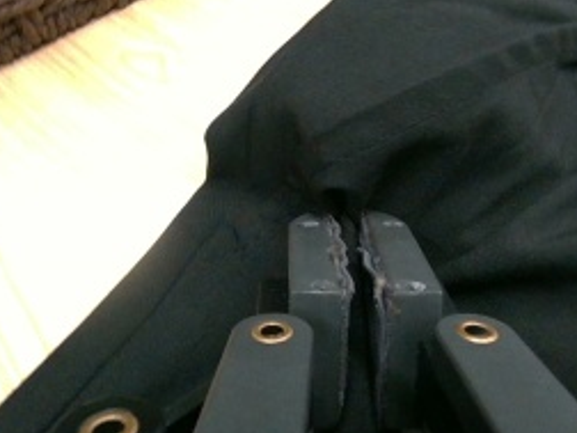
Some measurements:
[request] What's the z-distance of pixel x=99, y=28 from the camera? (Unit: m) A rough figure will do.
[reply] 0.18
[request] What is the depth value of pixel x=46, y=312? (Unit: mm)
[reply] 121
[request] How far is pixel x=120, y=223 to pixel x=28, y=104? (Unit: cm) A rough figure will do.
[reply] 6
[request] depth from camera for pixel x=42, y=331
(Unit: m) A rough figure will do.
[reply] 0.12
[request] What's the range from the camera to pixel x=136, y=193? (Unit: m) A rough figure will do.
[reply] 0.14
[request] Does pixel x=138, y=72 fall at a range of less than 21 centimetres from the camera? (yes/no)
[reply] yes
